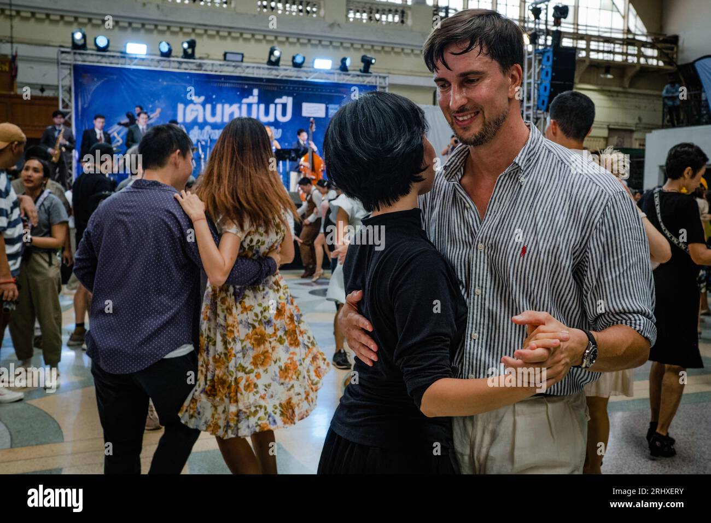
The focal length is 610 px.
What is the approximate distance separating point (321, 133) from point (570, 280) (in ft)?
46.0

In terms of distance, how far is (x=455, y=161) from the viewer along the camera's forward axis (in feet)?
4.92

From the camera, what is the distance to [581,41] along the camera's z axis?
2394 centimetres

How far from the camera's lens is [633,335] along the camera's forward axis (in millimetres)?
1259

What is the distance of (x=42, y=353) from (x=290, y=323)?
3.20 m

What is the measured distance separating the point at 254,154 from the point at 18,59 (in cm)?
1553

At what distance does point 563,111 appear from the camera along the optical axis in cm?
293

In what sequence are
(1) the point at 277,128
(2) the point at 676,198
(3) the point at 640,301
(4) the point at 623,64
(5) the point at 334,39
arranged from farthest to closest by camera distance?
(4) the point at 623,64 > (5) the point at 334,39 > (1) the point at 277,128 > (2) the point at 676,198 > (3) the point at 640,301

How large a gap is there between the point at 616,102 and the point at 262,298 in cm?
2553

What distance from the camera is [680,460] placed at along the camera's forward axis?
3455 mm

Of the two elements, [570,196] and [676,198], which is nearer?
[570,196]

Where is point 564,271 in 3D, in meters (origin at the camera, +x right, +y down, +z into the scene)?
(0.45, 0.02, 1.31)

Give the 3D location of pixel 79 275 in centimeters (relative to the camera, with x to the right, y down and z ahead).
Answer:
(-115, 6, 252)

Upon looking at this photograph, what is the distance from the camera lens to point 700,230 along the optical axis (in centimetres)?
354

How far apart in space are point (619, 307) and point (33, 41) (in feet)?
57.8

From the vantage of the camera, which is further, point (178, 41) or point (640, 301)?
point (178, 41)

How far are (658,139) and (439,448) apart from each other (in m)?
19.3

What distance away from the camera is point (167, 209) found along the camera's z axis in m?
2.40

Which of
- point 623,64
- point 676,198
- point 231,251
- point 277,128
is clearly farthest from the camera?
point 623,64

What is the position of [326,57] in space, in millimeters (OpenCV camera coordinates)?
(-868, -6044, 17984)

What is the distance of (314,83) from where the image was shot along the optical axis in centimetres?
1466

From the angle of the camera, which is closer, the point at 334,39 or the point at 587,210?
the point at 587,210

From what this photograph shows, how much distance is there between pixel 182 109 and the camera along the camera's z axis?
45.5ft
